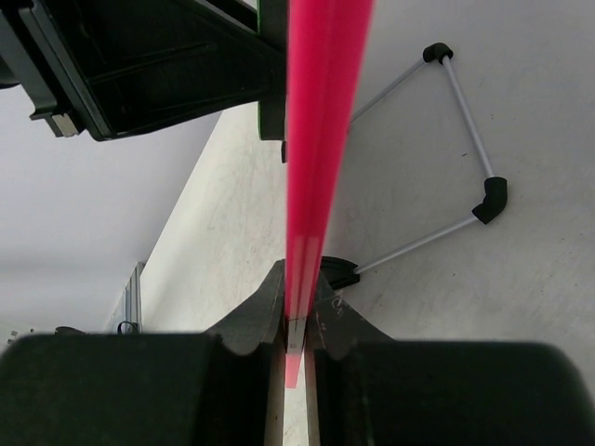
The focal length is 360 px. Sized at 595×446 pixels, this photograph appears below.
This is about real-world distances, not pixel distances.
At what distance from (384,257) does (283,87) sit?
0.136m

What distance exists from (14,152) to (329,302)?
2.583 feet

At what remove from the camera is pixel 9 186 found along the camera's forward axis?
67.9 cm

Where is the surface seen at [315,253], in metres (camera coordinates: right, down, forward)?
(0.003, 0.005, 0.071)

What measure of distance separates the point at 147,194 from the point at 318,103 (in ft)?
2.661

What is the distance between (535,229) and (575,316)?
0.044 meters

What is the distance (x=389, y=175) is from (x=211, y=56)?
163mm

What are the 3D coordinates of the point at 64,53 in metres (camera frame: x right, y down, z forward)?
(-0.085, -0.063, 0.130)

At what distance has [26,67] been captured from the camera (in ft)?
0.449

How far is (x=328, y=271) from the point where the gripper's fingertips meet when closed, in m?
0.118

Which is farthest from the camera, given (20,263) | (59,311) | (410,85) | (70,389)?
(59,311)

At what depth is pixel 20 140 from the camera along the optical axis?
0.657 meters

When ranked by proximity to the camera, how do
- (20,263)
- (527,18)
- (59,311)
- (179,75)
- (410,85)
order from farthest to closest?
(59,311), (20,263), (410,85), (527,18), (179,75)

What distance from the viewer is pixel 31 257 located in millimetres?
747

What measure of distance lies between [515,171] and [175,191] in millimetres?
731

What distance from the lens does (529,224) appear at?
6.94 inches

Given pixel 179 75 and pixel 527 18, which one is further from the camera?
pixel 527 18

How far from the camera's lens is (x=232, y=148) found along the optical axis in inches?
23.32

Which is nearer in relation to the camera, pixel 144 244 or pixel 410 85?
pixel 410 85

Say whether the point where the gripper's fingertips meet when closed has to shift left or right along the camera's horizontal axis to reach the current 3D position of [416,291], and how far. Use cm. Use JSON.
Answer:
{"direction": "right", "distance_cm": 7.1}

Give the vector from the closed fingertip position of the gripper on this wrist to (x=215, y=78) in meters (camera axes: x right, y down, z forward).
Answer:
(-0.033, -0.080, 0.001)

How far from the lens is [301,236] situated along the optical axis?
0.221 ft

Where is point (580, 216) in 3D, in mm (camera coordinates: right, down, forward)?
(126, -5, 160)

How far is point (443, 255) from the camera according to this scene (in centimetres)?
20.9

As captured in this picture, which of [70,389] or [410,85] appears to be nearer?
[70,389]

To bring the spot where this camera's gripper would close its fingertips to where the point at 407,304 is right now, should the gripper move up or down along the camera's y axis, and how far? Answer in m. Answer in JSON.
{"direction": "down", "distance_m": 0.028}

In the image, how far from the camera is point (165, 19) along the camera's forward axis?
0.447 feet
